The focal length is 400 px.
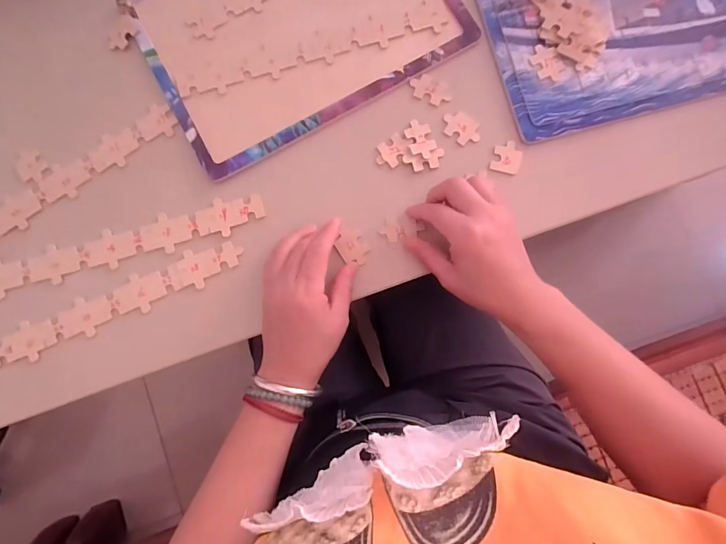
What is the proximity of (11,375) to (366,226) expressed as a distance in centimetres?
35.6

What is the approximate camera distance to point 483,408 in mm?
390

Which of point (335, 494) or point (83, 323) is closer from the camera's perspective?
point (335, 494)

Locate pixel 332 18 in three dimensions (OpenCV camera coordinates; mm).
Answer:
(-30, -247, 392)

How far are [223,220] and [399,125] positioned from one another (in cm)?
19.0

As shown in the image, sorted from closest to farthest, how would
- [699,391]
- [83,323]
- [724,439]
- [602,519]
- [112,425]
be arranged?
[602,519] → [724,439] → [83,323] → [699,391] → [112,425]

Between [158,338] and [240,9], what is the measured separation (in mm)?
331

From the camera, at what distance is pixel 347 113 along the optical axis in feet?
1.263

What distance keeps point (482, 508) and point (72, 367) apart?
0.368 metres

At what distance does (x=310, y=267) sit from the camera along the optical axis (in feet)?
1.062

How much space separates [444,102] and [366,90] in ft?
0.249

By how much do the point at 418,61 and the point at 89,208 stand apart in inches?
13.67

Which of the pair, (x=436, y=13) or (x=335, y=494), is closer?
(x=335, y=494)

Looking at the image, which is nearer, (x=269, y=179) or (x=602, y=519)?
(x=602, y=519)

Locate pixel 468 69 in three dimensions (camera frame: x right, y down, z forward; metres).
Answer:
(0.102, -0.196, 0.388)

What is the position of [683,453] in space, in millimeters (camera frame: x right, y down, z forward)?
(229, 130, 288)

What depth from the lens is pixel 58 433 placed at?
982 millimetres

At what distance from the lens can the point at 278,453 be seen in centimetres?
31.7

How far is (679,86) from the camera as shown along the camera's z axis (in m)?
0.374

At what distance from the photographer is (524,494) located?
0.205m

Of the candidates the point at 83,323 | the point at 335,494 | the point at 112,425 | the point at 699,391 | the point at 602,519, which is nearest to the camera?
the point at 602,519

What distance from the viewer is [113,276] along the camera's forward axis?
1.230ft

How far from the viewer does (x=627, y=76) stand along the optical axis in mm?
376
